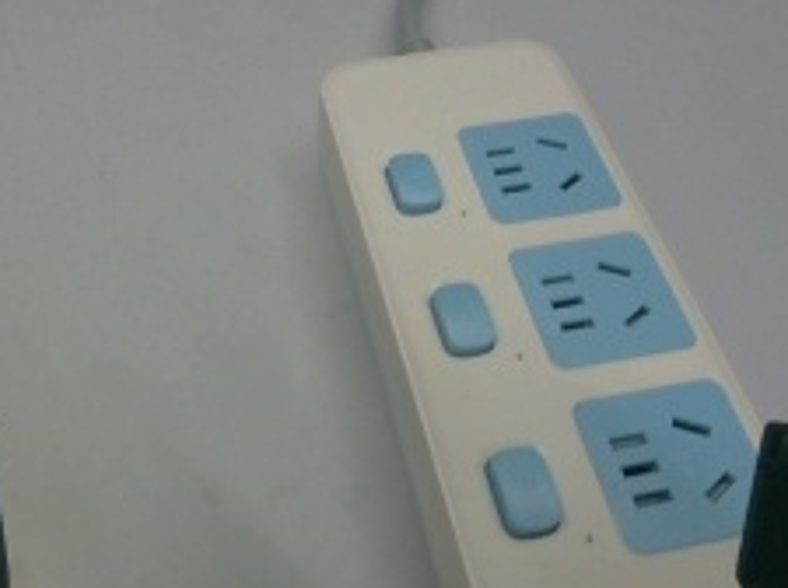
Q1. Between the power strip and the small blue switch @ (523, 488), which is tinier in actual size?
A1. The small blue switch.

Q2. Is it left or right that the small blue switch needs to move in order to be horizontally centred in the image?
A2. Left.

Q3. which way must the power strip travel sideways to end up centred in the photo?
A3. Left.

